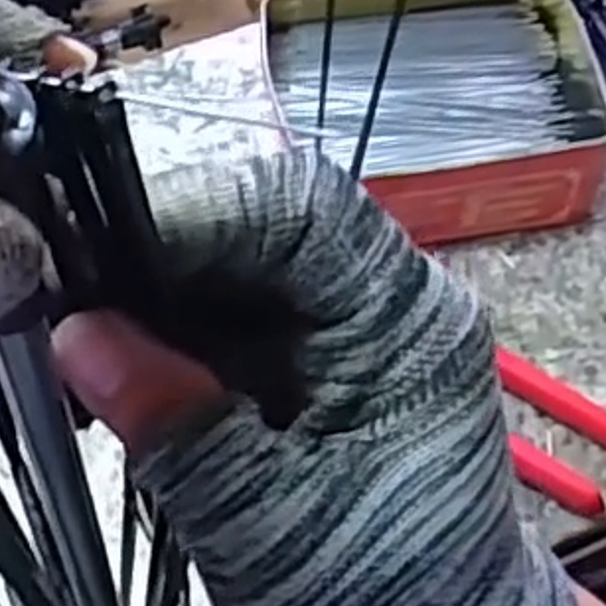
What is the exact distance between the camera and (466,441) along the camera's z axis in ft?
0.676

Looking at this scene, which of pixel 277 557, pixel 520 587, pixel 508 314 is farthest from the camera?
pixel 508 314

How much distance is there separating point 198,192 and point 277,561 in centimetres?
6.2

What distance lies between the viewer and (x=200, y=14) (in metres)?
0.553

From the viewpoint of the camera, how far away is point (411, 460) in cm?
20.4

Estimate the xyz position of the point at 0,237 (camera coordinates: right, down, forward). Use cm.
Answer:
(-3.4, -0.7, 13.4)

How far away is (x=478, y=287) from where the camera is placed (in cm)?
44.6

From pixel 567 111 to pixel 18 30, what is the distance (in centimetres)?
33.9

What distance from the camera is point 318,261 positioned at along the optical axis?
197 mm

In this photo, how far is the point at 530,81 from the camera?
46.7 centimetres

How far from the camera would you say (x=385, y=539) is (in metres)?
0.201

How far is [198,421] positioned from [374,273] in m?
0.038

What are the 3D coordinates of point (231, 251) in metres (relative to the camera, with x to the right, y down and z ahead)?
(-0.012, -0.008, 0.195)

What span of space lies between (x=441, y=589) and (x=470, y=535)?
0.034 ft

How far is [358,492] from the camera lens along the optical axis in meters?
0.202

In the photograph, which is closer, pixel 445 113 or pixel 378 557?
pixel 378 557

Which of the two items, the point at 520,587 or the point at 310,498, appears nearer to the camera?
the point at 310,498

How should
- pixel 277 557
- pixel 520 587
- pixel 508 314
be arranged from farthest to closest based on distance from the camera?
pixel 508 314 > pixel 520 587 > pixel 277 557

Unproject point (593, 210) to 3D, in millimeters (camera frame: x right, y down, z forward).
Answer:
(113, -36, 464)

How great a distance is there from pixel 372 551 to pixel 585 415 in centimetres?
22.6

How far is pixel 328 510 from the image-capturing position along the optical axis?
201 mm

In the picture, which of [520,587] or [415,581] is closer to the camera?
[415,581]

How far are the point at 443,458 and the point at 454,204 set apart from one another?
0.802 feet
